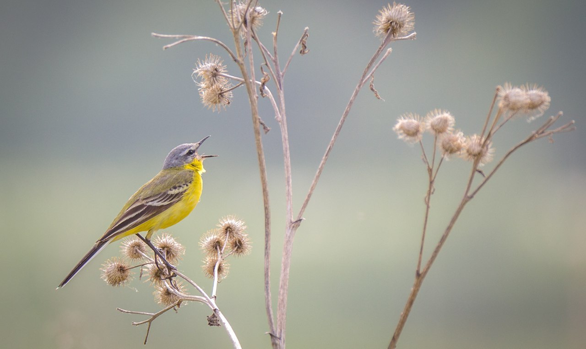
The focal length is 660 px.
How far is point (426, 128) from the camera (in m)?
0.40
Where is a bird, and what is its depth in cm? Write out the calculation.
Position in the image: (156, 202)
Opposite edges: (58, 288), (208, 137)
Size in the image = √((208 − 58)² + (288 − 137)²) = 213 px
True size ≈ 17.7 cm
Distance = focal length × true size / size in the image = 660 × 17.7 / 213 = 54.8 cm
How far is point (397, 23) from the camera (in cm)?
44.6
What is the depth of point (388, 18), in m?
0.45
